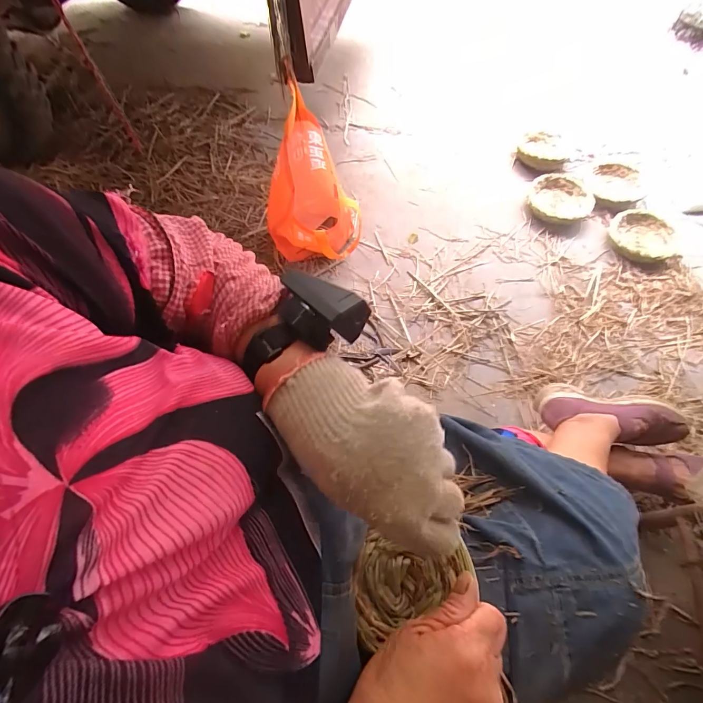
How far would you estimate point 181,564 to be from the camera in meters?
0.185

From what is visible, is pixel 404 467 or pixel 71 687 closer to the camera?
pixel 71 687

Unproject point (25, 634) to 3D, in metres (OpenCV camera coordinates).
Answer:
(-0.106, 0.092, 0.125)

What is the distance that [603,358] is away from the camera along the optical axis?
93.2 cm

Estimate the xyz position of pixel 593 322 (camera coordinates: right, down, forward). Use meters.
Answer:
(0.615, -0.073, 0.980)

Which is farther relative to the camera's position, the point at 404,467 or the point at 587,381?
the point at 587,381

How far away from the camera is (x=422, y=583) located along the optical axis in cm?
28.6

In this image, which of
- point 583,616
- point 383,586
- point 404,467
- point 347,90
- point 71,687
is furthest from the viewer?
point 347,90

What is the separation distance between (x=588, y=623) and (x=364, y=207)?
3.702ft

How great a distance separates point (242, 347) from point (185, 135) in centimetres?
132.7

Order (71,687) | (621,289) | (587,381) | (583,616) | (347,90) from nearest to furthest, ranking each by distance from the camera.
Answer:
(71,687), (583,616), (587,381), (621,289), (347,90)

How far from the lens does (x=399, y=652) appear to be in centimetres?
23.4

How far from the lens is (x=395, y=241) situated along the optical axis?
113.2 centimetres

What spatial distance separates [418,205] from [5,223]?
1.159 metres

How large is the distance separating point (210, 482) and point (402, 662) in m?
0.158

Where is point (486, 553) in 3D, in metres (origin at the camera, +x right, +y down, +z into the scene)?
(0.132, 0.197, 0.377)

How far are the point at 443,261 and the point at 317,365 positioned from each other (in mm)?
907

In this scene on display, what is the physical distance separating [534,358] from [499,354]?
0.273 ft

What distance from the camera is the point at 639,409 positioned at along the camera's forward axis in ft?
2.241

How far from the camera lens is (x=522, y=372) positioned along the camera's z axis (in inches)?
36.17

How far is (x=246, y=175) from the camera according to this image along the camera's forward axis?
49.77 inches

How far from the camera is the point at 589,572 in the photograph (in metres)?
0.353
